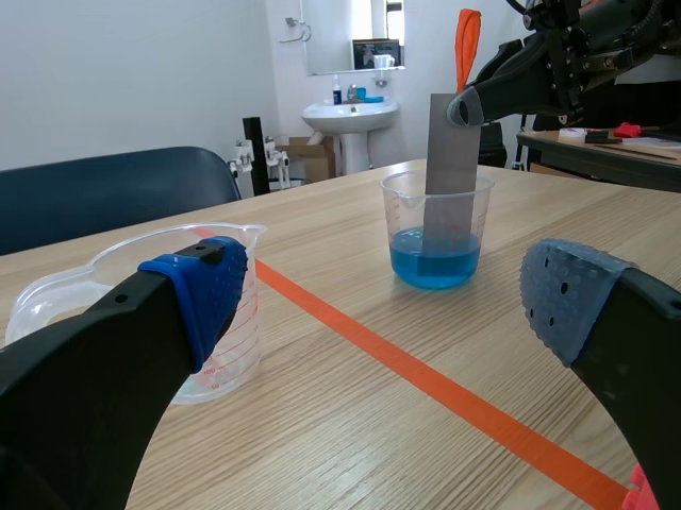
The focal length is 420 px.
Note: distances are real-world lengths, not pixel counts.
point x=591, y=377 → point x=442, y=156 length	28.3 cm.
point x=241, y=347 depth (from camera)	25.0 cm.
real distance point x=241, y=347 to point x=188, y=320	16.5 cm.
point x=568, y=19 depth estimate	31.4 cm.
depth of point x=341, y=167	250.5 cm.
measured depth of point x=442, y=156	34.9 cm.
